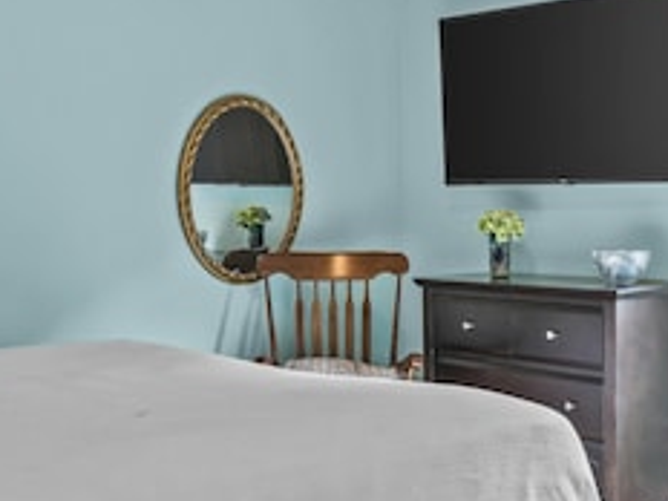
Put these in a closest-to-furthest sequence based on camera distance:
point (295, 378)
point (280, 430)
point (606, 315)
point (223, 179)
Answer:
point (280, 430), point (295, 378), point (606, 315), point (223, 179)

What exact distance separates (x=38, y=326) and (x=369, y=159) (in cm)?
185

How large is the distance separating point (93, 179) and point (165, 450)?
239 centimetres

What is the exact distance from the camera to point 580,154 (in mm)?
4615

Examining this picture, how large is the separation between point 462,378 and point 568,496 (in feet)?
6.88

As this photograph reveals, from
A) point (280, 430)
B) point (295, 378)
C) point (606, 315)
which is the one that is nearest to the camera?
point (280, 430)

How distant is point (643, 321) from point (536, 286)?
418mm

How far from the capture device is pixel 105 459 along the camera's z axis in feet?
7.07

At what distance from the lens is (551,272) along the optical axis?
489cm

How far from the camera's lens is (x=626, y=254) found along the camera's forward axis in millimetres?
4266

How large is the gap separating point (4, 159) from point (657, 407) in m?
2.60

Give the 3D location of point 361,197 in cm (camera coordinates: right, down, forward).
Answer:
(13, -25, 540)

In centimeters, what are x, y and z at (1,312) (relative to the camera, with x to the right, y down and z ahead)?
(-121, 23, 419)

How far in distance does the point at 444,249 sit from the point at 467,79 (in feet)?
2.76

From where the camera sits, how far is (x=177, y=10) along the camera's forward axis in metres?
4.68

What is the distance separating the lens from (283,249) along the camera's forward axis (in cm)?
506

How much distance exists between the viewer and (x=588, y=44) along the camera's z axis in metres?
4.54

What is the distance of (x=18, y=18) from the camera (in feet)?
13.8

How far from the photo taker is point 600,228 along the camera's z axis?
4.71 metres

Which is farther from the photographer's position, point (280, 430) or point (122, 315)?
point (122, 315)

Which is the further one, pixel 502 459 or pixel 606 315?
pixel 606 315

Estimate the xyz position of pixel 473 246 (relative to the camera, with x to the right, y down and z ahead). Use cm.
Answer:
(65, -2, 524)

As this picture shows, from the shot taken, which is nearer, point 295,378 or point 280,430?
point 280,430
